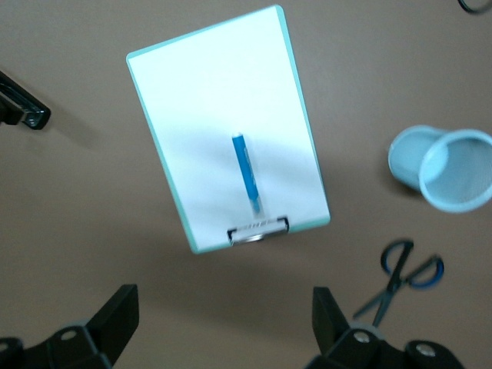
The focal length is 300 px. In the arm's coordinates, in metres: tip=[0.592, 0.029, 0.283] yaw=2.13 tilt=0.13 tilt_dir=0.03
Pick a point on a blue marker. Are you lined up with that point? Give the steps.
Blue marker: pixel (246, 172)
Going straight down, the gripper lands at: (250, 185)
Gap right in the image: about -0.006 m
Gap up in the image: about 0.019 m
Image right, in the arm's axes = (cos(yaw), sin(yaw)) = (cos(2.13), sin(2.13)) = (-0.531, 0.848)
Image up, in the arm's axes = (-sin(yaw), cos(yaw)) = (-0.848, -0.531)
Move = gap right * image right + gap up * image up = -0.006 * (-0.531, 0.848) + 0.019 * (-0.848, -0.531) = (-0.013, -0.015) m
Target = tip + move = (0.592, 0.029) + (-0.013, -0.015) = (0.579, 0.014) m
Length of the move = sqrt((-0.013)^2 + (-0.015)^2) = 0.01985 m
Lined up (within 0.02 m)? 0.01985 < 0.02, so yes
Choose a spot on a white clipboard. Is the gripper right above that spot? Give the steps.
White clipboard: pixel (208, 93)
Going straight down, the gripper lands at: (250, 185)
Gap right in the image: about -0.057 m
Gap up in the image: about 0.129 m
Image right, in the arm's axes = (cos(yaw), sin(yaw)) = (cos(2.13), sin(2.13)) = (-0.531, 0.848)
Image up, in the arm's axes = (-sin(yaw), cos(yaw)) = (-0.848, -0.531)
Move = gap right * image right + gap up * image up = -0.057 * (-0.531, 0.848) + 0.129 * (-0.848, -0.531) = (-0.079, -0.117) m
Target = tip + move = (0.592, 0.029) + (-0.079, -0.117) = (0.513, -0.088) m
Length of the move = sqrt((-0.079)^2 + (-0.117)^2) = 0.141 m
Lined up (within 0.02 m)? 0.141 >= 0.02, so no
